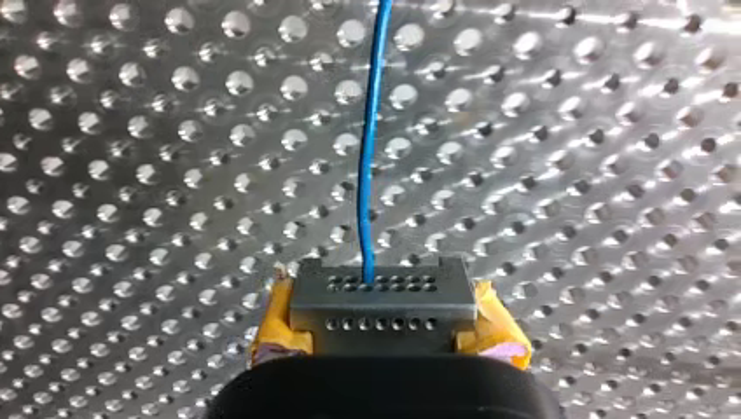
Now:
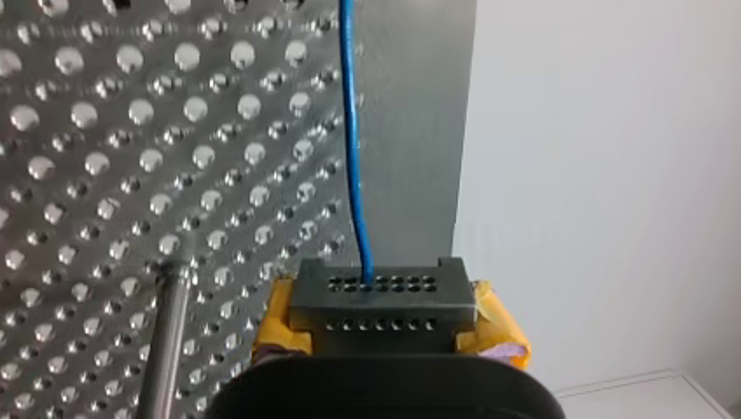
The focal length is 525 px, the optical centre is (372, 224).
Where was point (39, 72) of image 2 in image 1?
out of view
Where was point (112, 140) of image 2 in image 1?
out of view
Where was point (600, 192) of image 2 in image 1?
out of view
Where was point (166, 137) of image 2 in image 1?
out of view
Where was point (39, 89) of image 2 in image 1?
out of view
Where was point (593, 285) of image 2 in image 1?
out of view
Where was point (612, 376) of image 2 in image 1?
out of view
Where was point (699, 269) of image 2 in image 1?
out of view
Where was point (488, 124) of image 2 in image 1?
out of view
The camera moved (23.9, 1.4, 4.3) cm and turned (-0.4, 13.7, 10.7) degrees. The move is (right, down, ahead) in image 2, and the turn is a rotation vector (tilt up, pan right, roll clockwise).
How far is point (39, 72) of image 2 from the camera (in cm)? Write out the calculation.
Match in image 1: out of view, so can't triangulate
Estimated depth: about 18.7 cm
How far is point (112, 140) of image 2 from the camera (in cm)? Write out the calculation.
Match in image 1: out of view, so can't triangulate
Estimated depth: about 20.4 cm
